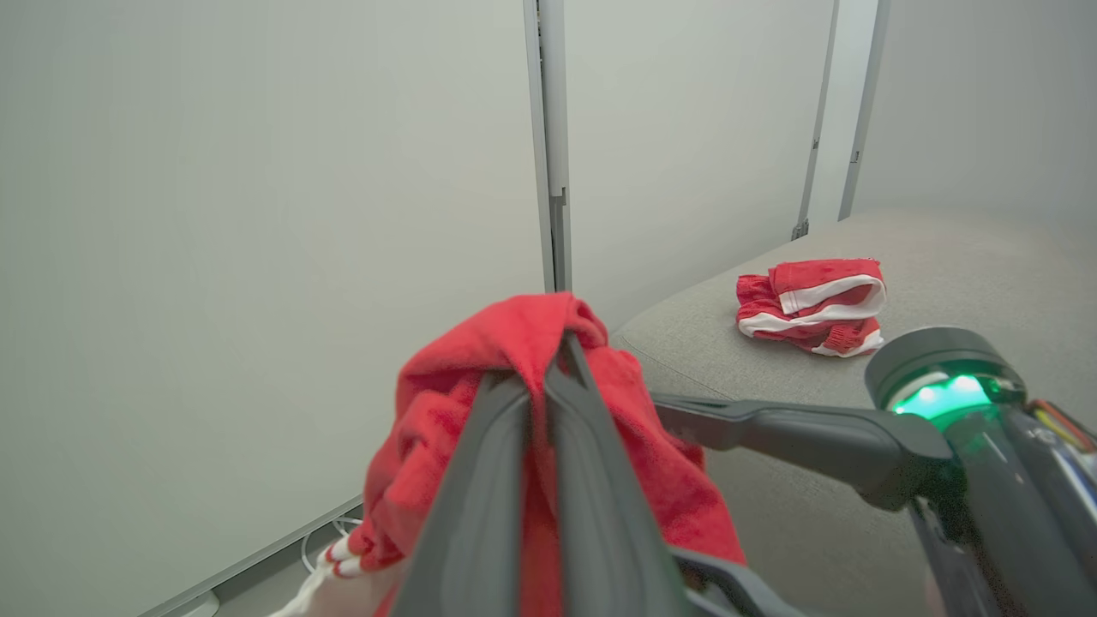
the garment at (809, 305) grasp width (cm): 10.5
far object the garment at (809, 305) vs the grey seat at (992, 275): grey seat
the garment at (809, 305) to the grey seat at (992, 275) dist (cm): 40.7
